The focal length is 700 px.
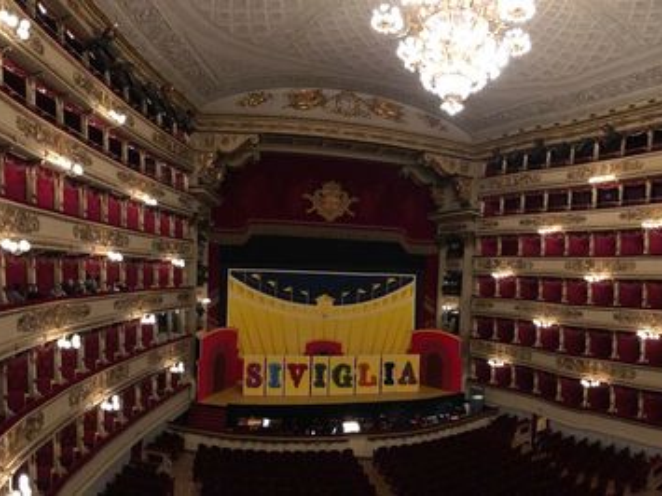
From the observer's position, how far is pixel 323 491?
15888 mm

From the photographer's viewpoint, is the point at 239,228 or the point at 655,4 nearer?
the point at 655,4

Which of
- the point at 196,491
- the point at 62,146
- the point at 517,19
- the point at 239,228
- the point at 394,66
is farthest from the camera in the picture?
the point at 239,228

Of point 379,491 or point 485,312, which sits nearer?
point 379,491

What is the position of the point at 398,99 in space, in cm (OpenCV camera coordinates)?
(249, -541, 2550)

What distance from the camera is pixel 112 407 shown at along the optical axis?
16.4m

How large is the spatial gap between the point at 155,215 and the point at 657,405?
50.6ft

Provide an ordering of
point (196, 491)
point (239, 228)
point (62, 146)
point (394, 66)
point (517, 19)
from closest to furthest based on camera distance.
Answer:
1. point (517, 19)
2. point (62, 146)
3. point (196, 491)
4. point (394, 66)
5. point (239, 228)

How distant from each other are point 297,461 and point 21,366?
859cm

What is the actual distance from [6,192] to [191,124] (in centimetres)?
1094

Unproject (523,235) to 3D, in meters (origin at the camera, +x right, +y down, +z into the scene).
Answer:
(7.10, -0.45, 25.18)

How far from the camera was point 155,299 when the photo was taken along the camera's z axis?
19575 millimetres

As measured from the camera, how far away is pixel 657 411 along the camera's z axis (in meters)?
19.5

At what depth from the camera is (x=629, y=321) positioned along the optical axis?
20504 mm

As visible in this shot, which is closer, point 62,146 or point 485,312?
point 62,146

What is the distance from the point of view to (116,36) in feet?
53.8

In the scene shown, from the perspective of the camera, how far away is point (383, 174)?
89.5 ft

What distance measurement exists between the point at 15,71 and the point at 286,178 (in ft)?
45.7

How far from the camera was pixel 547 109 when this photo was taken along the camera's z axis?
904 inches

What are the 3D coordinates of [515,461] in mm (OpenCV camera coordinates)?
(5149, 5970, 19012)

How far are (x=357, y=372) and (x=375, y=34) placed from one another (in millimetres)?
10910

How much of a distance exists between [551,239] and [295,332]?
9897 mm

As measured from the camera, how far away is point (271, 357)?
2296 cm
